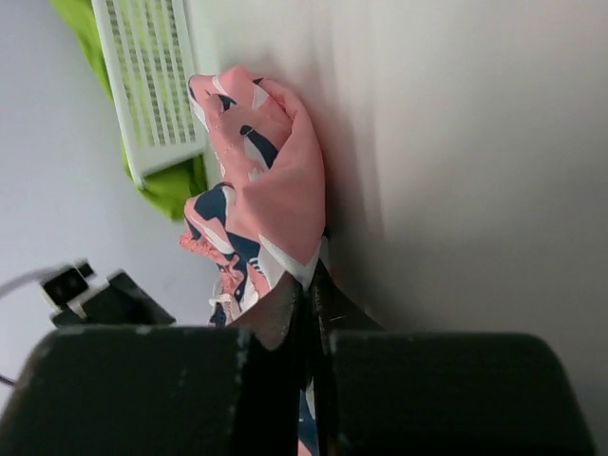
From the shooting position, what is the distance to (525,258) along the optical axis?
76 millimetres

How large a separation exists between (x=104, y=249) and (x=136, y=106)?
1.316ft

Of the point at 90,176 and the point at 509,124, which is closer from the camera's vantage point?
the point at 509,124

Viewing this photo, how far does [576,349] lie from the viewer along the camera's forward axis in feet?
0.232

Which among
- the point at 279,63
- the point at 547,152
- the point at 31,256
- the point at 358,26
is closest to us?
the point at 547,152

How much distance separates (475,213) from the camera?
0.086 metres

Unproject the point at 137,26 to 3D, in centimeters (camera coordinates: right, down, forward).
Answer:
(-21.2, -23.5, 42.6)

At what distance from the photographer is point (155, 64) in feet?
1.457

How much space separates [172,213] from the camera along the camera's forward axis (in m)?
0.632

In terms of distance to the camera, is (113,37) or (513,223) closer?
(513,223)

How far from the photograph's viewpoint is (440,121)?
91mm

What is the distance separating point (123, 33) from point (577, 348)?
51.1 centimetres

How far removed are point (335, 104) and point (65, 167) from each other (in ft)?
2.295

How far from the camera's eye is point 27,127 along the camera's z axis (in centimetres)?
62.1

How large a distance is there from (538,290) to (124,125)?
0.490 metres

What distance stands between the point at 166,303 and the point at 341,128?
787mm

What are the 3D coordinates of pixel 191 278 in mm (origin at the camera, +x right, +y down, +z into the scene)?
(-279, 123, 816)

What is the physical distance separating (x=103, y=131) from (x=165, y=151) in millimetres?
280

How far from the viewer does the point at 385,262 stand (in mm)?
134

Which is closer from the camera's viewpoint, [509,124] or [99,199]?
[509,124]

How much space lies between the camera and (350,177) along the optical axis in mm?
145

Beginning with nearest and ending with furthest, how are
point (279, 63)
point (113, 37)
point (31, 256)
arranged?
point (279, 63)
point (113, 37)
point (31, 256)

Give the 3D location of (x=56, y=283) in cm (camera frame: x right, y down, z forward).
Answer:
(-31.4, 7.2, 43.0)
